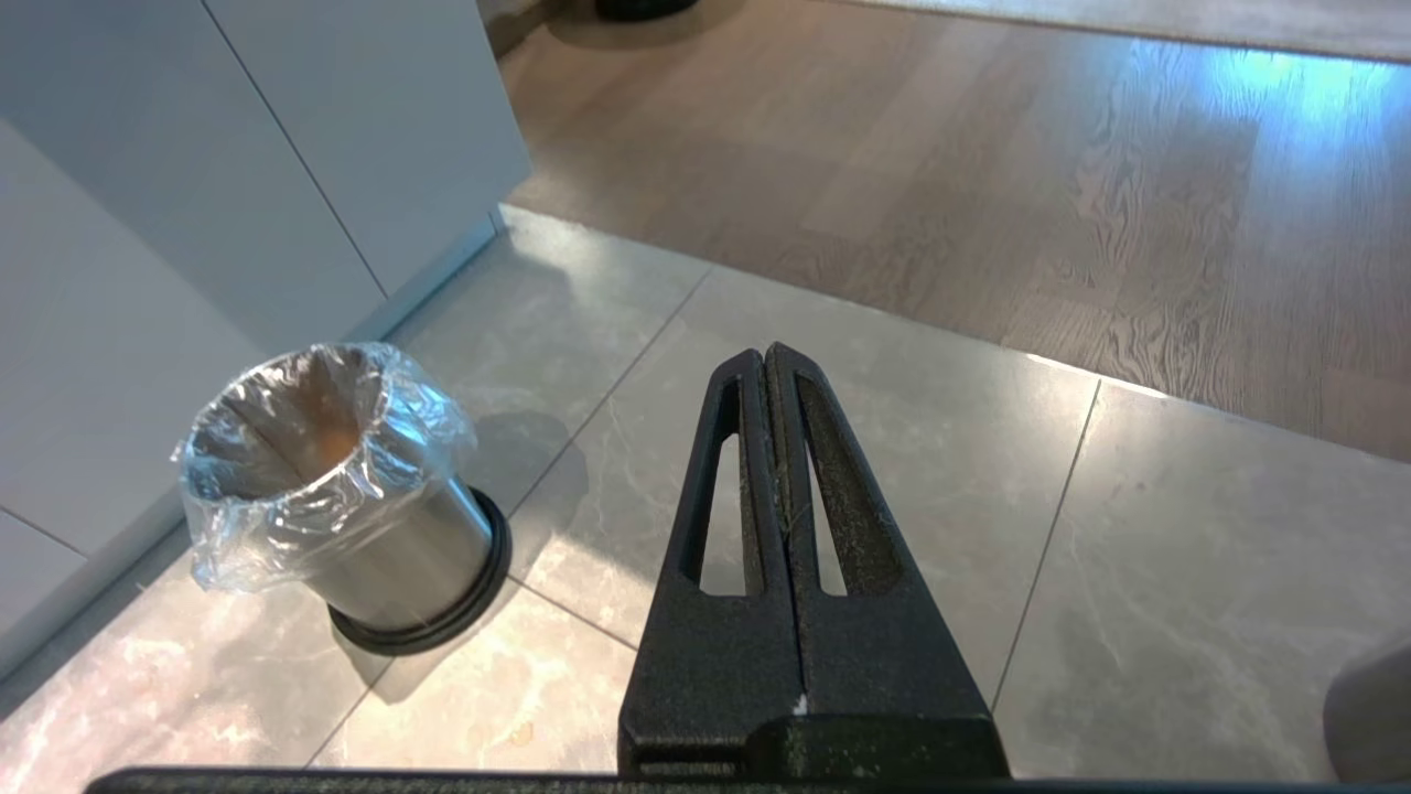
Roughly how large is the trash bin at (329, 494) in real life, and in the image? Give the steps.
Real size ~ 34.5 cm
Edge pixels: (278, 358), (389, 655)
Apparent size = sqrt((389 - 278)**2 + (655 - 358)**2) = 317 px
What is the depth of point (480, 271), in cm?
120.5
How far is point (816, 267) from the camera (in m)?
1.12
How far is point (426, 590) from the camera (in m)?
0.76
